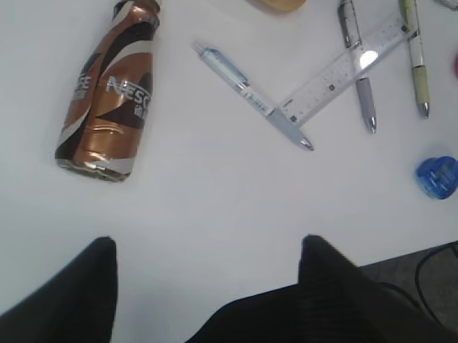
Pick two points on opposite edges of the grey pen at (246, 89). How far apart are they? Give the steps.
Physical size: about 14.6 cm
Opposite edges: (196, 42), (312, 149)
Apparent size = sqrt((312 - 196)^2 + (149 - 42)^2) = 158 px
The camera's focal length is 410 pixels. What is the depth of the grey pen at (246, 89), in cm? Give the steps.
Depth = focal length * physical size / apparent size = 410 * 14.6 / 158 = 37.9 cm
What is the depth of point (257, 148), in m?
0.384
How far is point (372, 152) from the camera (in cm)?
41.6
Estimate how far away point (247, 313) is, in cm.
37.0
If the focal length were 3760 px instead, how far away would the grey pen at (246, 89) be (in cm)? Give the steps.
Depth = focal length * physical size / apparent size = 3760 * 14.6 / 158 = 347.4 cm
